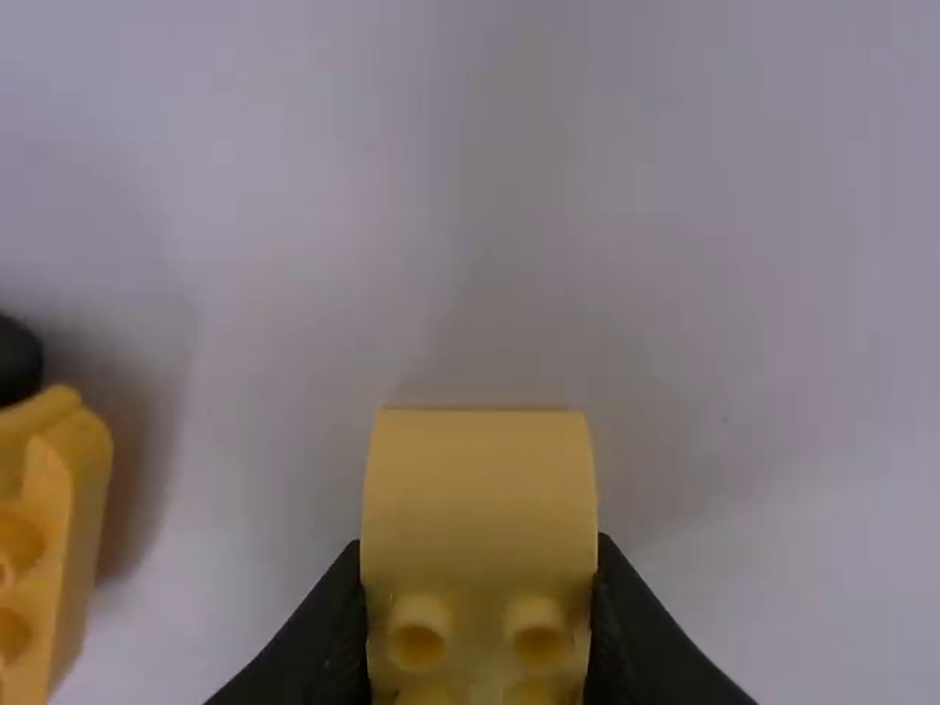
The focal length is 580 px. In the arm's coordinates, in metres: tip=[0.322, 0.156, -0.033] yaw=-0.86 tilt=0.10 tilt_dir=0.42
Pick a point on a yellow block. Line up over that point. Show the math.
Yellow block: pixel (482, 491)
Where the gripper would land: (476, 570)
Gap right in the image ≈ 0.001 m
Gap up in the image ≈ 0.023 m
Image right, in the arm's axes = (cos(yaw), sin(yaw)) = (cos(-0.86), sin(-0.86)) = (0.652, -0.758)
Image up, in the arm's axes = (-sin(yaw), cos(yaw)) = (0.758, 0.652)
Move = gap right × image right + gap up × image up = 0.001 × (0.652, -0.758) + 0.023 × (0.758, 0.652) = (0.018, 0.014) m
Target = tip + move = (0.322, 0.156) + (0.018, 0.014) = (0.340, 0.170) m
Length of the move = √(0.018² + 0.014²) = 0.023 m
Lined up already (within 0.02 m)? 0.023 ≥ 0.02, so no
